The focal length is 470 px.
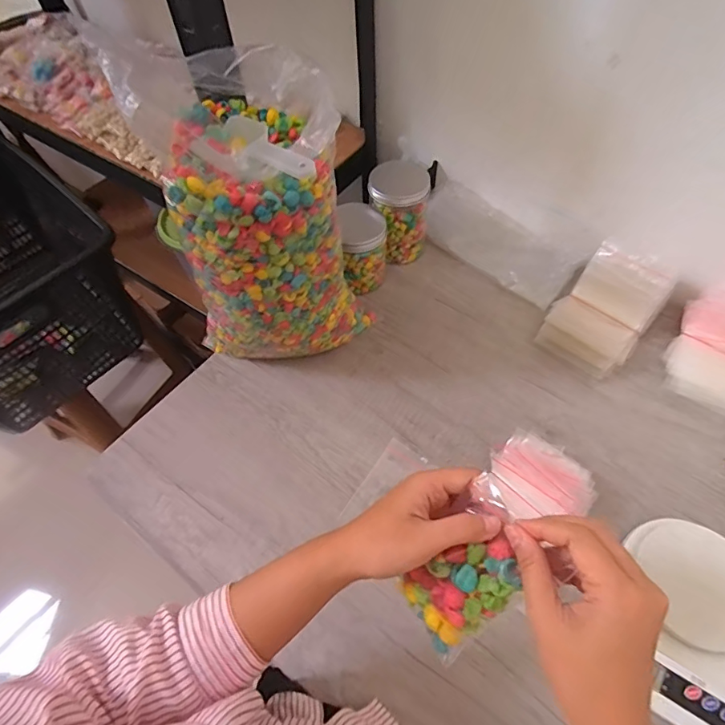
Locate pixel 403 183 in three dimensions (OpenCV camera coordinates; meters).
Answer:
(0.060, -0.261, 0.683)

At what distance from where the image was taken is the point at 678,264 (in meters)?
0.655

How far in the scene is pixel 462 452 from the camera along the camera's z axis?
0.578 m

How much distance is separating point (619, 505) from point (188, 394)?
0.552m

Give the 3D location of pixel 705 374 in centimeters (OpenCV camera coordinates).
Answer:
(44.7, 1.5, 61.2)

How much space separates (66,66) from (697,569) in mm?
1285

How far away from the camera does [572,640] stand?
0.782 ft

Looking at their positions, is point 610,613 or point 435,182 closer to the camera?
point 610,613

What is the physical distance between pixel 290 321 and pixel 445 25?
19.69 inches

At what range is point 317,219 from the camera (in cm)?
45.8

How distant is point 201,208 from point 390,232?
1.190 ft

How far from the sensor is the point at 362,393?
632 millimetres

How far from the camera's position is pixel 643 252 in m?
0.667

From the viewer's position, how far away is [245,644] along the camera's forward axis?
0.300 metres

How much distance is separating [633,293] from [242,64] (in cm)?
55.3

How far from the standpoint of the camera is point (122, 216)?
1416 mm

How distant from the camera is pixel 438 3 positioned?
0.662 m

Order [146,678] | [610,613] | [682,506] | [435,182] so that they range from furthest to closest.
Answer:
[435,182]
[682,506]
[146,678]
[610,613]

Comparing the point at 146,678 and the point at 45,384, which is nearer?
the point at 146,678

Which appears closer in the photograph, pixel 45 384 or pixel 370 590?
pixel 370 590

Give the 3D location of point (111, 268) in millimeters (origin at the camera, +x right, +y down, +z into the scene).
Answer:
(-454, -171, 849)

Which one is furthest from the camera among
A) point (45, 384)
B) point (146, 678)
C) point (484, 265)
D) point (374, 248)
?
point (45, 384)

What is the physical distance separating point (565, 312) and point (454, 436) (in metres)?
0.243
